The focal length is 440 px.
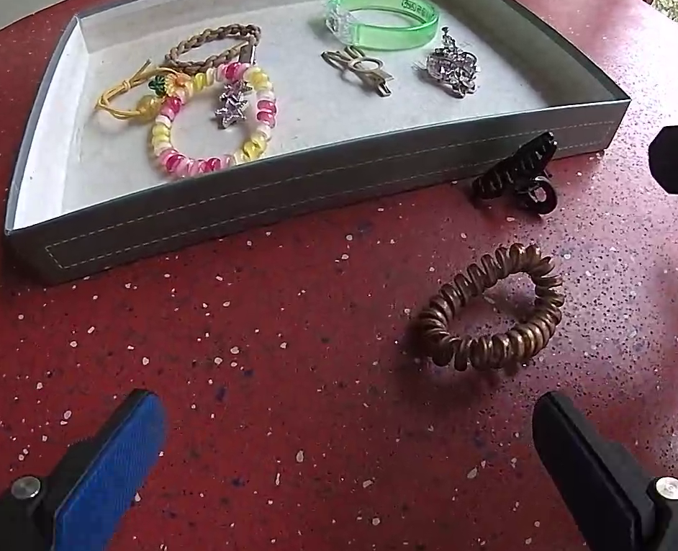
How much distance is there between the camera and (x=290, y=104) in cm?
21.2

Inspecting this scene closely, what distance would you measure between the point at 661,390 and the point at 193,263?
0.630 ft

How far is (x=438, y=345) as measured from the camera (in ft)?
0.44

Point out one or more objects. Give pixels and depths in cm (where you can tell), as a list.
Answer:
- bronze spiral hair tie (491, 309)
- pink-yellow spiral bracelet (215, 125)
- gold clip (358, 68): 22.5 cm
- silver brooch (451, 65): 22.6 cm
- green bangle (384, 18)
- grey tray (315, 196): 17.0 cm

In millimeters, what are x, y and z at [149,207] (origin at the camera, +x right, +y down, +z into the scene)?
(-66, -23, 143)

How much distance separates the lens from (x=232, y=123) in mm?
204

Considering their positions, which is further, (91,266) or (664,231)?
(664,231)

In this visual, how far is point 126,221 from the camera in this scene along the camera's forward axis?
5.69 inches

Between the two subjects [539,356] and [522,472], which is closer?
[522,472]

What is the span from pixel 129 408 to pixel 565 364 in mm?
142

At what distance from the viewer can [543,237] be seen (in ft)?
0.58

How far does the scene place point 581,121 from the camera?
179mm

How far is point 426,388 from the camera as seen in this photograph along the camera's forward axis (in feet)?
0.46

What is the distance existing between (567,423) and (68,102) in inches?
10.99

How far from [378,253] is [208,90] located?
0.14 m

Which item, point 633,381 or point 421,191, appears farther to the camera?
point 421,191

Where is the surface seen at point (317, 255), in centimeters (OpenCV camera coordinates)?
(-0.8, -0.8, 16.9)

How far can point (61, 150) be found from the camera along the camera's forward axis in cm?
19.4
